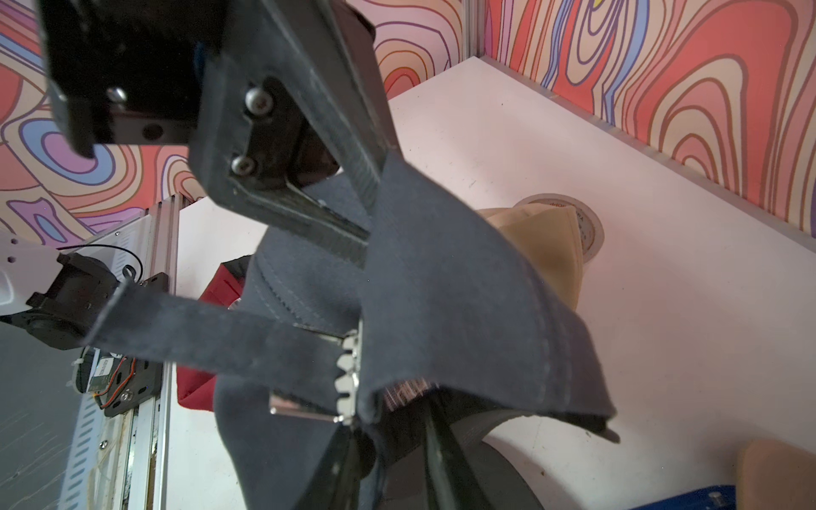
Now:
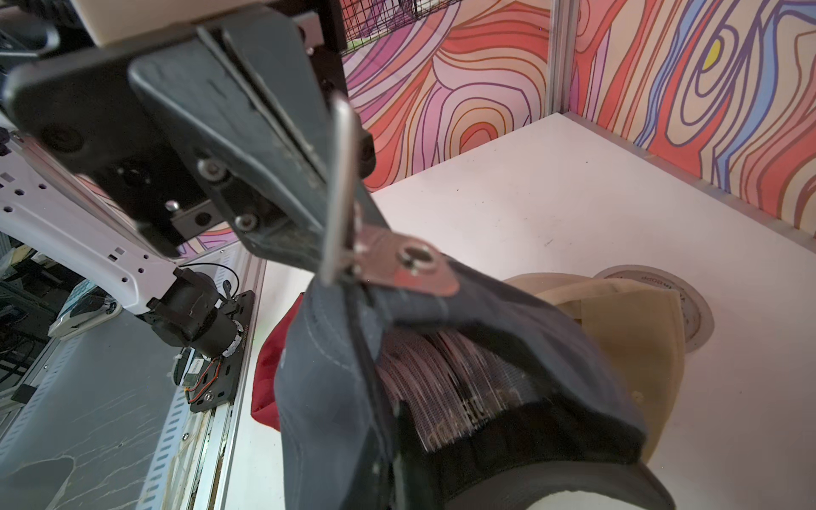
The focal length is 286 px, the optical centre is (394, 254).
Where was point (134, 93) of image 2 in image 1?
moved
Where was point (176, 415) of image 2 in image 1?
[87, 425]
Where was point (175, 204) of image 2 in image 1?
moved
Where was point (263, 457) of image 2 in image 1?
[204, 440]
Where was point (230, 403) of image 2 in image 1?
[155, 397]
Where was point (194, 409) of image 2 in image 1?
[110, 414]
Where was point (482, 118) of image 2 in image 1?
[403, 62]
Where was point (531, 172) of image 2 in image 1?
[454, 117]
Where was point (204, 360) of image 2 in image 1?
[114, 358]
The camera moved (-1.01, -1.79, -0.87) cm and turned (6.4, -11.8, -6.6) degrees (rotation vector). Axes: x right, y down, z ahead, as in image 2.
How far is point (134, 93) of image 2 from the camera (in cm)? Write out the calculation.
Match in image 1: it moved, so can't triangulate
Depth by eye ≈ 8.0 cm
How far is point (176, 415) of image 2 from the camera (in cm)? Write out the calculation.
Match in image 1: (87, 425)
Lens distortion: small, but non-square pixels can throw off triangulation
Depth by eye ≈ 43.1 cm
